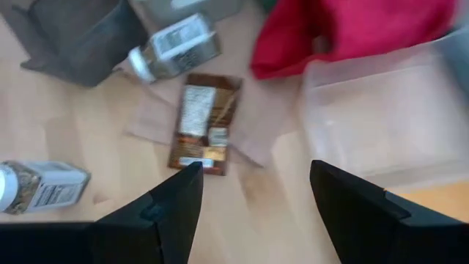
Prompt: With the camera's leftward direction counted as positive, is the sideways correction the gripper needs to line up with the jar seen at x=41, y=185 positive or negative?
Response: positive

Prompt: To pan the camera from the brown packet seen at x=210, y=91 toward the jar, which way should it turn, left or right?
Response: left

